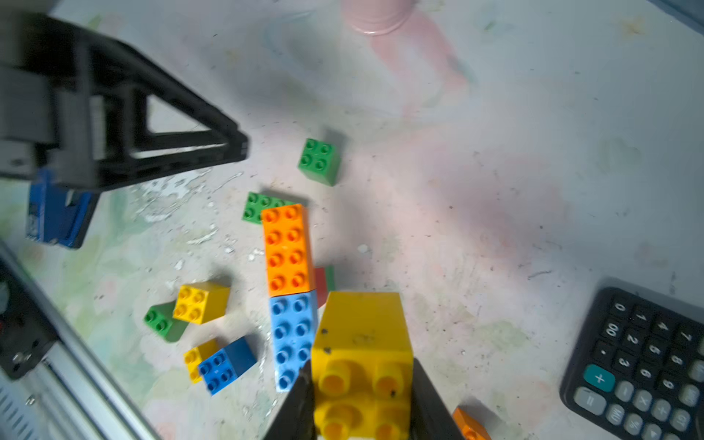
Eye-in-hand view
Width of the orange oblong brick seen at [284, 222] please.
Edge to edge, the orange oblong brick seen at [284, 222] spans 3.5 cm.
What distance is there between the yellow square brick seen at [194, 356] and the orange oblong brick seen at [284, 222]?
The segment joining the yellow square brick seen at [194, 356] and the orange oblong brick seen at [284, 222] has a length of 18.5 cm.
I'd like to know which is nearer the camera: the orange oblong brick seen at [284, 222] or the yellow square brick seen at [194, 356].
Of the two, the orange oblong brick seen at [284, 222] and the yellow square brick seen at [194, 356], the one nearest the camera is the orange oblong brick.
